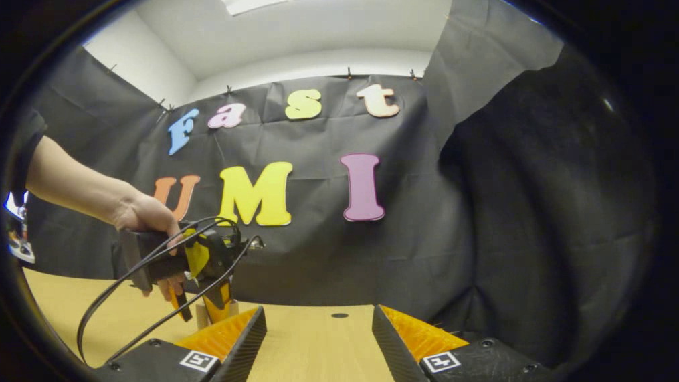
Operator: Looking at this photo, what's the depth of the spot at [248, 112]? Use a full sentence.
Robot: In this image, the depth of the spot at [248, 112] is roughly 112.2 cm.
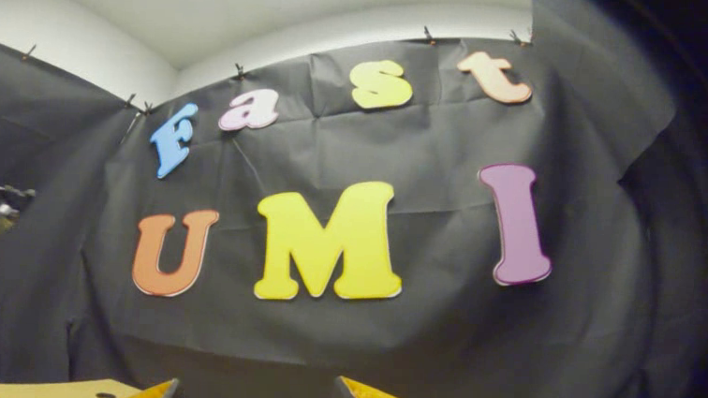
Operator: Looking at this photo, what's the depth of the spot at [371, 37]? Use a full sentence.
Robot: In this image, the depth of the spot at [371, 37] is roughly 176.0 cm.
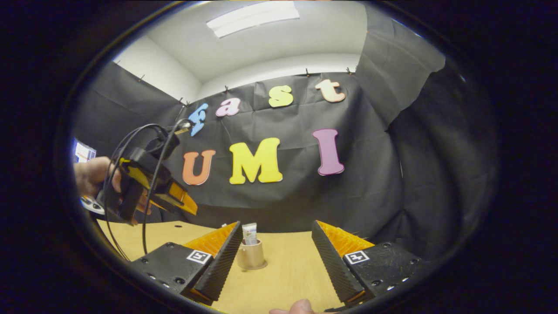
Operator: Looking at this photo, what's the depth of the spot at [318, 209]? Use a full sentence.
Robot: In this image, the depth of the spot at [318, 209] is roughly 73.6 cm.
